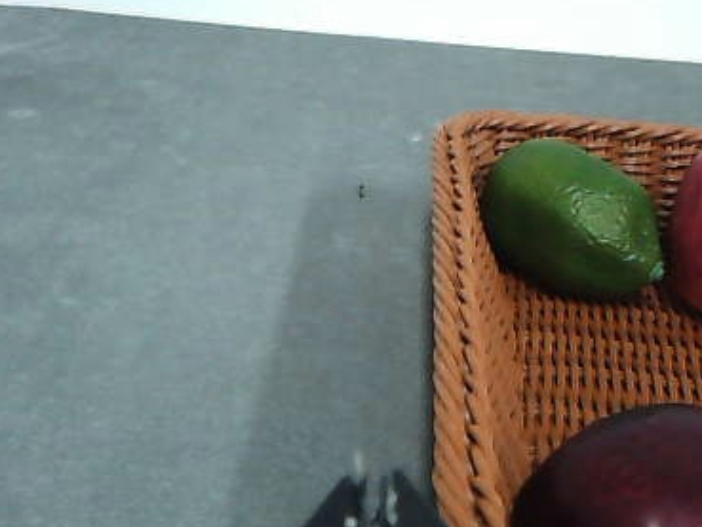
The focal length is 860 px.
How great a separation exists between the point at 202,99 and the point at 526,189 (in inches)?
11.46

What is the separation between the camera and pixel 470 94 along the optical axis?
61.9cm

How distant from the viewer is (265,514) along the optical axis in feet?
0.896

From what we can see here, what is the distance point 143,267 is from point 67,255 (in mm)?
36

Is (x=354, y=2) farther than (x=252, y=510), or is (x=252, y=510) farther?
(x=354, y=2)

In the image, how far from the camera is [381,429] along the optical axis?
1.015 feet

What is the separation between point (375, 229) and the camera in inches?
17.22

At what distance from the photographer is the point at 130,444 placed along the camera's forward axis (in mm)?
298

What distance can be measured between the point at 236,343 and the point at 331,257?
0.081 metres

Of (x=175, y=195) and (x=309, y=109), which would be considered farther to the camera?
(x=309, y=109)

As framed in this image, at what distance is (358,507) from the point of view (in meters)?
0.112

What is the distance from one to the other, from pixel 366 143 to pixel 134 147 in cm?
13.6

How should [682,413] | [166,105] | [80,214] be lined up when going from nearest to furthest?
[682,413] < [80,214] < [166,105]

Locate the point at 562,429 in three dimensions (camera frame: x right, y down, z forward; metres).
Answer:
(0.074, 0.058, 0.298)

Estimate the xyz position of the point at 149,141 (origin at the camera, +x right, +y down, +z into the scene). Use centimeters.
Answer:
(-11.8, -7.1, 51.4)

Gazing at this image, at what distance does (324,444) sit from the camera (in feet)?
0.992

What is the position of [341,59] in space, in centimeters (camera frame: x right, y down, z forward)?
(-0.7, -15.6, 66.7)

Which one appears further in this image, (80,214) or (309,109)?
(309,109)

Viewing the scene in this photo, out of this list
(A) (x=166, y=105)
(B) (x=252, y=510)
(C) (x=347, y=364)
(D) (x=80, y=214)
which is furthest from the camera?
(A) (x=166, y=105)

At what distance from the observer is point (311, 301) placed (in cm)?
37.8

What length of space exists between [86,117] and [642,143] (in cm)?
33.0

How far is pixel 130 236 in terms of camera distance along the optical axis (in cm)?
41.8

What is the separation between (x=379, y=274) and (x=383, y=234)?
0.039 metres
